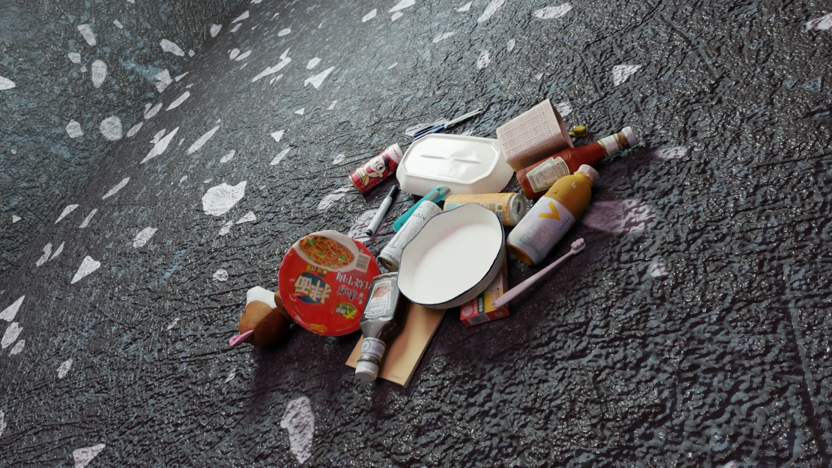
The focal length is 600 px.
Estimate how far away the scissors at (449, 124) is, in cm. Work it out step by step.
Edges: (412, 135), (483, 109)
Physical span parallel to the image plane: about 16.8 cm
Span in pixels = sqrt((483 - 412)^2 + (135 - 109)^2) = 76 px
Depth = focal length * physical span / span in pixels = 600 * 16.8 / 76 = 132.6 cm
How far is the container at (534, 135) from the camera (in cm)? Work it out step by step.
Edges: (501, 149), (564, 122)
Physical span parallel to the image plane: about 12.3 cm
Span in pixels = sqrt((564 - 501)^2 + (149 - 122)^2) = 69 px
Depth = focal length * physical span / span in pixels = 600 * 12.3 / 69 = 107.0 cm
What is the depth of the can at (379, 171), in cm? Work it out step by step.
Edges: (354, 186), (402, 151)
Physical span parallel to the image plane: about 13.3 cm
Span in pixels = sqrt((402 - 354)^2 + (186 - 151)^2) = 59 px
Depth = focal length * physical span / span in pixels = 600 * 13.3 / 59 = 135.3 cm
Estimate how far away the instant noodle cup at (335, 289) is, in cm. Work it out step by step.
Edges: (329, 229), (329, 336)
Physical span parallel to the image plane: about 19.6 cm
Span in pixels = 336 - 229 = 107 px
Depth = focal length * physical span / span in pixels = 600 * 19.6 / 107 = 109.9 cm
